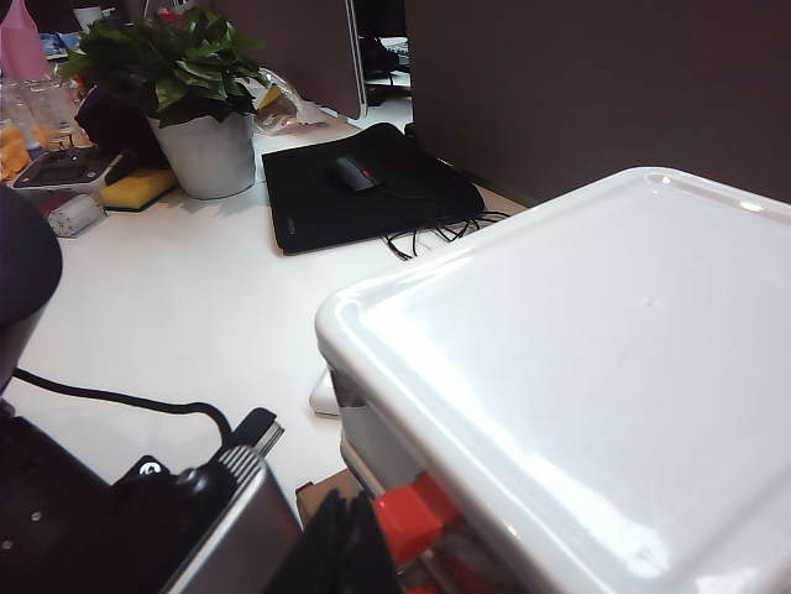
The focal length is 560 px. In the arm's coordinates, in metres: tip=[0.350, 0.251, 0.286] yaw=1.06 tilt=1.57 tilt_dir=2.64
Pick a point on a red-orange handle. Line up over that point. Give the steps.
Red-orange handle: pixel (414, 520)
Where the gripper would land: (358, 572)
Gap right in the picture ≈ 0.010 m
Gap up in the picture ≈ 0.025 m
Picture right, in the arm's axes = (cos(yaw), sin(yaw)) = (cos(1.06), sin(1.06)) = (0.489, 0.872)
Picture up, in the arm's axes = (-sin(yaw), cos(yaw)) = (-0.872, 0.489)
Move = gap right × picture right + gap up × picture up = 0.010 × (0.489, 0.872) + 0.025 × (-0.872, 0.489) = (-0.017, 0.021) m
New position = tip + move = (0.350, 0.251) + (-0.017, 0.021) = (0.333, 0.272) m
Distance to move = √((-0.017)² + 0.021²) = 0.027 m
Lined up before moving (within 0.02 m)? 0.027 ≥ 0.02, so no
